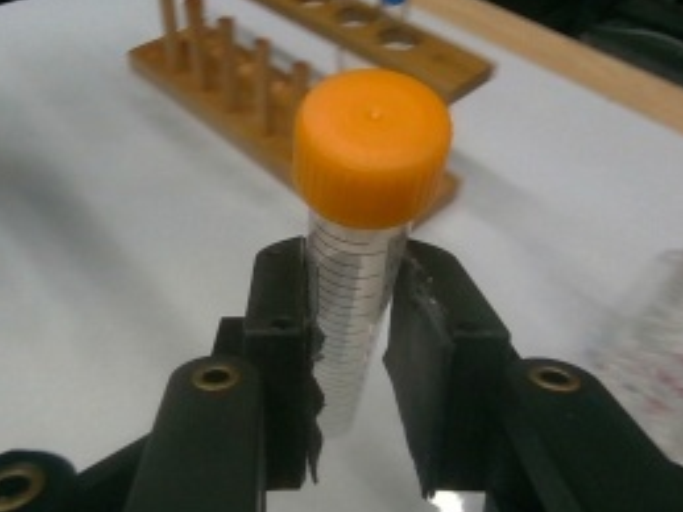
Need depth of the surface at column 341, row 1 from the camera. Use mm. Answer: 302 millimeters.
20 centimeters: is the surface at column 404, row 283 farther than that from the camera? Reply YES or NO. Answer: NO.
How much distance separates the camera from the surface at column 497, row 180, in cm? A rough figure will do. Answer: 35 centimeters.
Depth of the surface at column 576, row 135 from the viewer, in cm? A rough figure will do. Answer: 39 centimeters.
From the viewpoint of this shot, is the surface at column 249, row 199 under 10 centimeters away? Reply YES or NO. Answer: NO.
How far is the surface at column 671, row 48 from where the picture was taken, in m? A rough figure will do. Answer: 1.74 meters.
